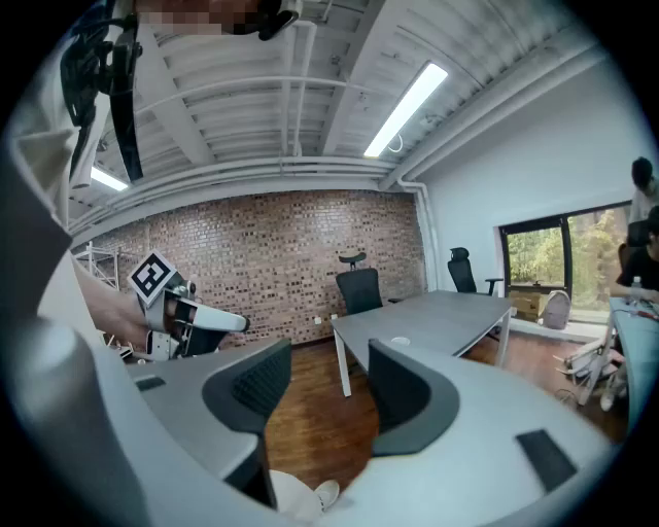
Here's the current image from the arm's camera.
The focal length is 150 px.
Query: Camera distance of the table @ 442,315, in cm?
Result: 87 cm.
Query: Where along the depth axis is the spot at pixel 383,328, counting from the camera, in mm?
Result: 893 mm.
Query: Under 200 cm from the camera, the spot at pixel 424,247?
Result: No.
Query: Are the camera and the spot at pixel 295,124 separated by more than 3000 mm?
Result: No.
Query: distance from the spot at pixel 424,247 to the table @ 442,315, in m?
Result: 2.15 m.
